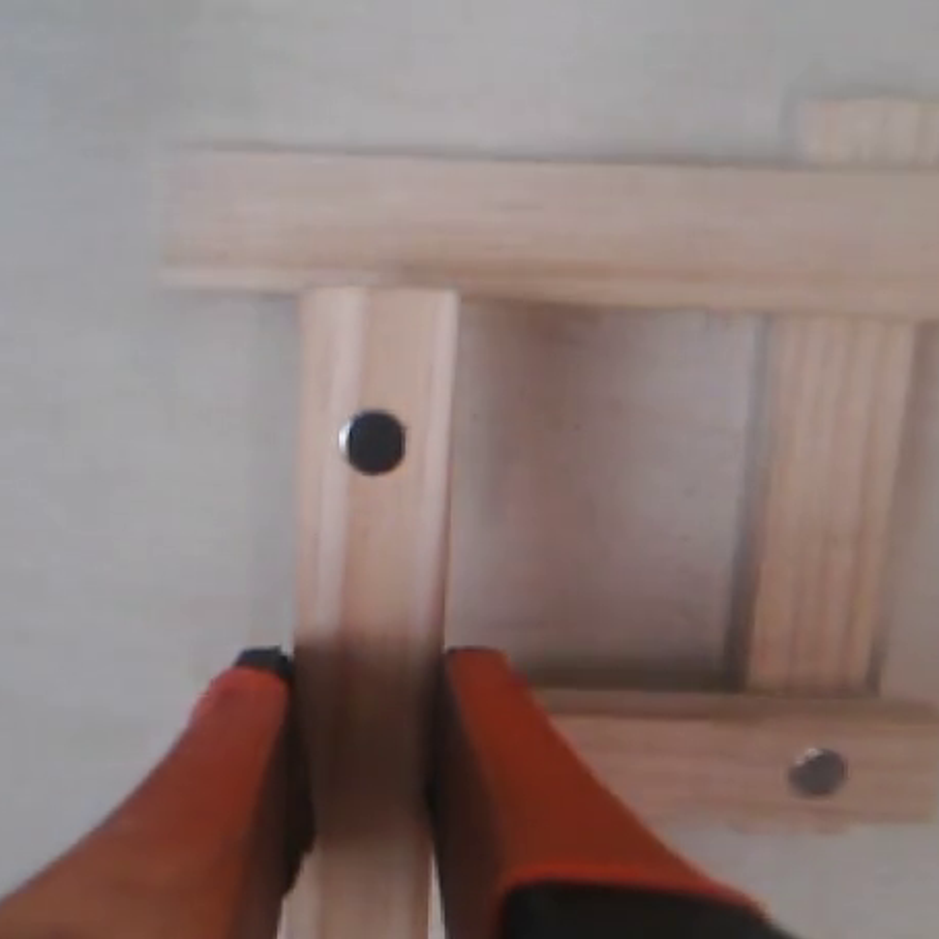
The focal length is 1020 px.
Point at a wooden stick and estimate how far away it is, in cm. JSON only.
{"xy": [381, 350], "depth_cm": 10.2}
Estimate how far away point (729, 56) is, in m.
0.14
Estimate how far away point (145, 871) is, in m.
0.07
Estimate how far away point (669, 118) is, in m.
0.14
